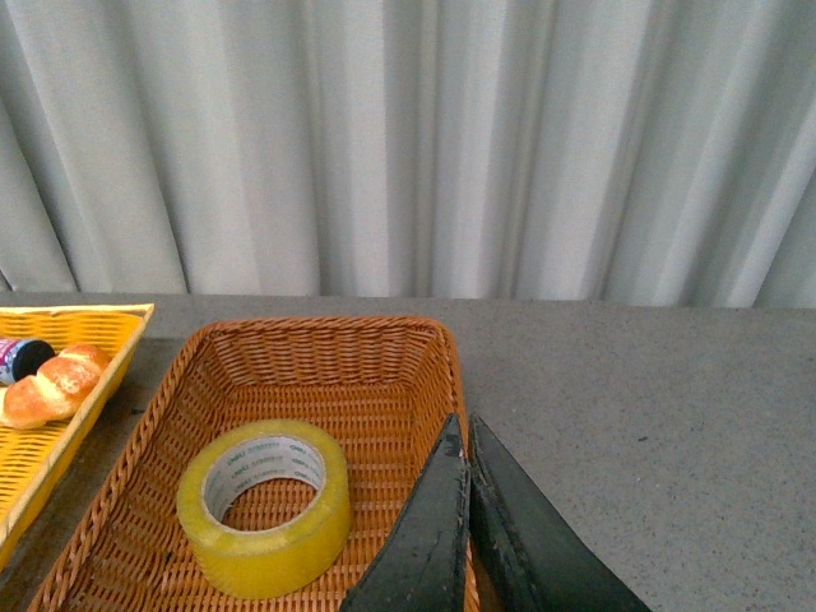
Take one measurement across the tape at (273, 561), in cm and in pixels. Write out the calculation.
Physical size ≈ 10.2 cm
Edge pixels: (188, 537), (347, 480)
Apparent size = √((347 − 188)² + (537 − 480)²) = 169 px
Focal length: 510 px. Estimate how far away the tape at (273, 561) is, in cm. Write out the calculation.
Depth = focal length × physical size ÷ apparent size = 510 × 10.2 ÷ 169 = 30.8 cm
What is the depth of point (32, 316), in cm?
51.9
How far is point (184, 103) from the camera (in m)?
0.543
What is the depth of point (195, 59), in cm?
50.9
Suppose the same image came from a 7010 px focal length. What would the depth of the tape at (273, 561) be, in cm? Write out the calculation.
Depth = focal length × physical size ÷ apparent size = 7010 × 10.2 ÷ 169 = 423.1 cm
